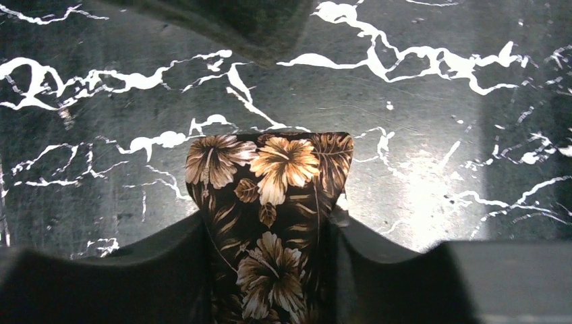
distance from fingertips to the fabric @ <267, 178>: 5 cm
